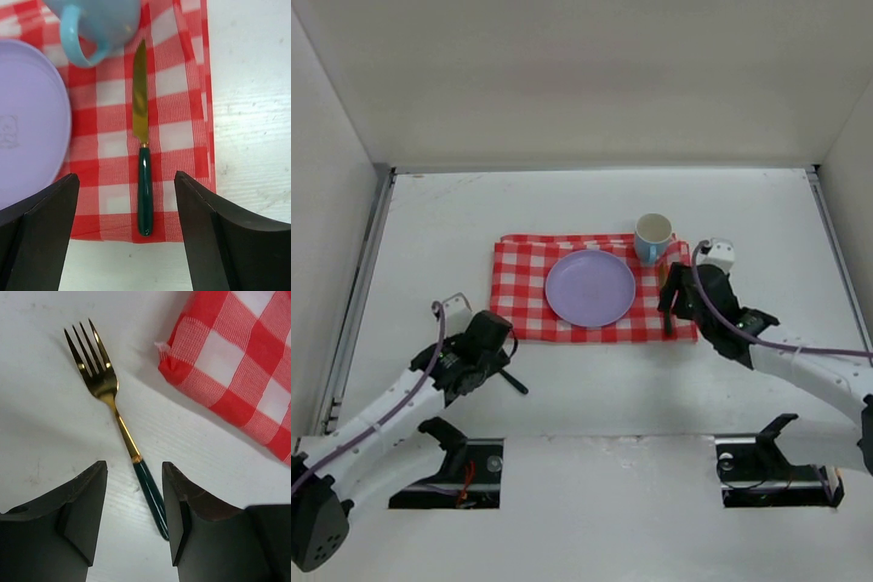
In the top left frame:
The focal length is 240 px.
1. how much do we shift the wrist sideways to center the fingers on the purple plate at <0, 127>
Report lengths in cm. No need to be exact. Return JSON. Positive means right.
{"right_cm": -15}
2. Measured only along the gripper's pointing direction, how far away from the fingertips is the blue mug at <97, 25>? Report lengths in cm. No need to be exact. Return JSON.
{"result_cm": 12}
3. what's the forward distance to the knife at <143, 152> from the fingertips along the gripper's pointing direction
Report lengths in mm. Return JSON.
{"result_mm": 60}
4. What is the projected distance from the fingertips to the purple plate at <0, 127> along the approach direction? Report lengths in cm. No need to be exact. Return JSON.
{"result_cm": 12}
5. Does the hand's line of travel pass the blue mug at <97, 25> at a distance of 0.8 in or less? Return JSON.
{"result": false}
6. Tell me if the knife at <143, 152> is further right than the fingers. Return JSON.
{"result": true}
